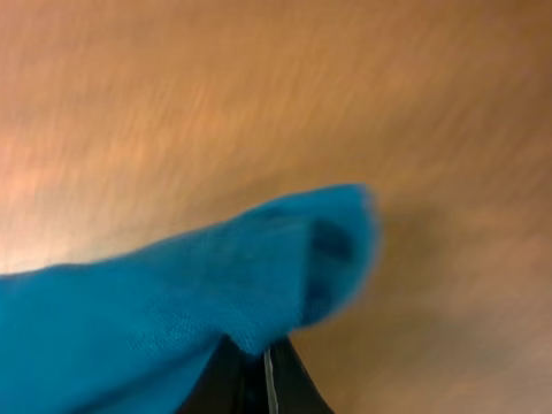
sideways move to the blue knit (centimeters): left 8.0
